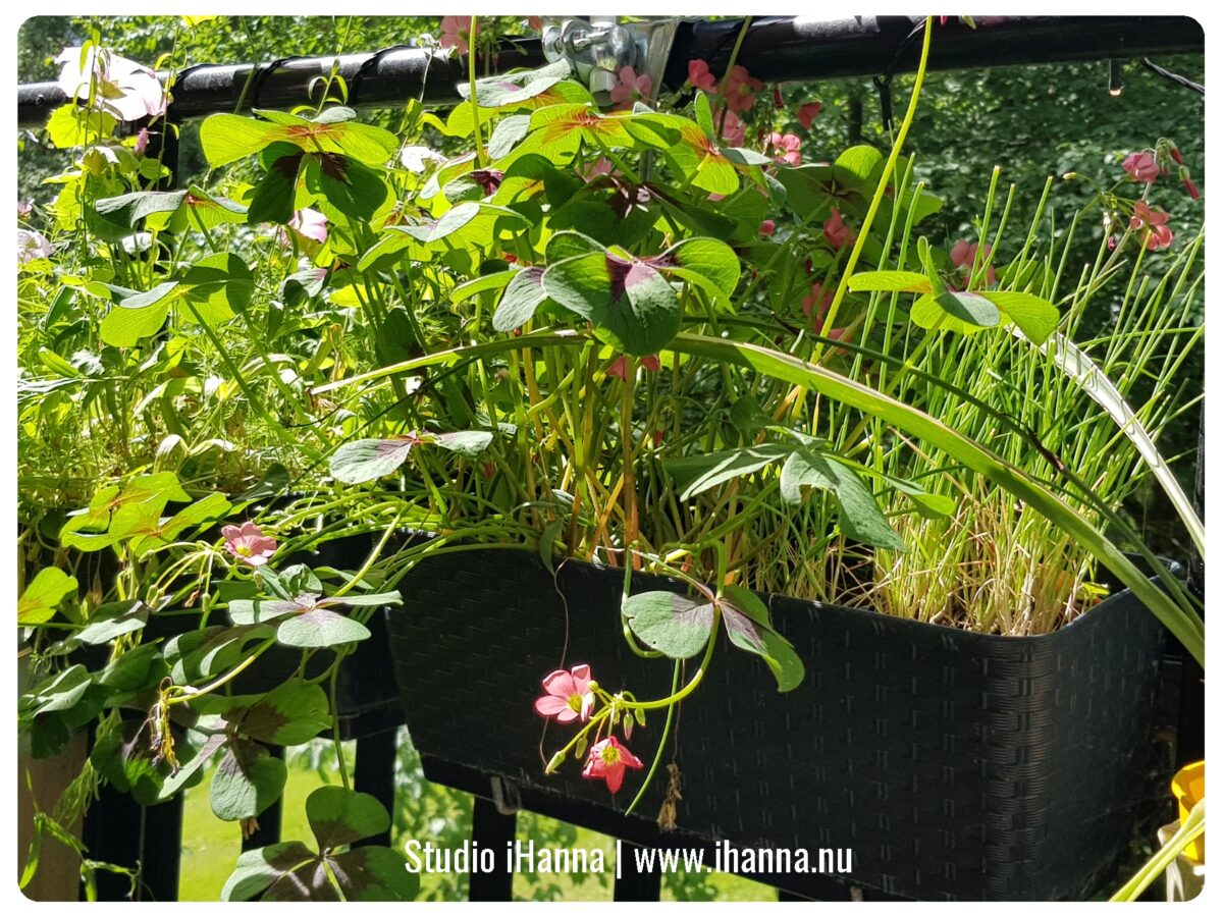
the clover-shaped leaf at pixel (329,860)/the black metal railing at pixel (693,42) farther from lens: the black metal railing
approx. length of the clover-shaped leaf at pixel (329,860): 9.7 cm
